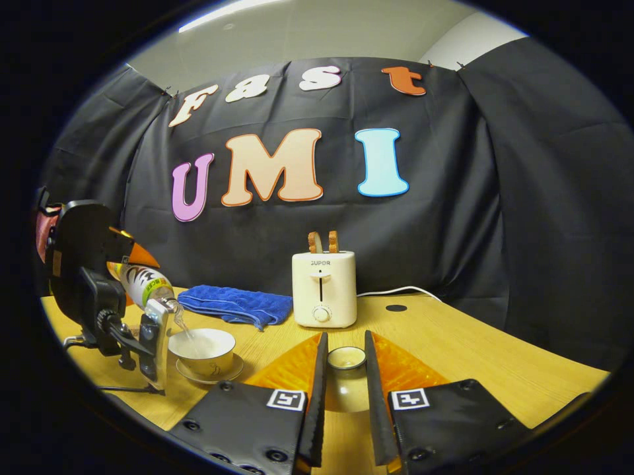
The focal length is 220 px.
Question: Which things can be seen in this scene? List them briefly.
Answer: Toaster, blue cloth, white bowl, bottle, cup, grippers, table, curtain, letters

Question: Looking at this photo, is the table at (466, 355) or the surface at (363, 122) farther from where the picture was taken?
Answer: Checking the table at (466, 355) against the surface at (363, 122), the farther from the camera turns out to be the surface at (363, 122).

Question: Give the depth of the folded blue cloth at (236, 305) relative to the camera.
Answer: Relative to the camera, the folded blue cloth at (236, 305) sits at a depth of 46.7 centimeters.

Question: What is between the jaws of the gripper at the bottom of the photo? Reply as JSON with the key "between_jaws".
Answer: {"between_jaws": "small round cup"}

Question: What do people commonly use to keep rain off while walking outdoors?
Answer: An umbrella

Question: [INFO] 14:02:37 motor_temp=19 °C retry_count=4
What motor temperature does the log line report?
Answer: The log line reports a motor temperature of 19 °C.

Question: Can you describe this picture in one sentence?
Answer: A fisheye view shows a gripper around a small cup on a wooden table, with a second gripper holding a bottle over a white bowl, a cream toaster, a blue cloth, and colorful letters on a black curtain behind.

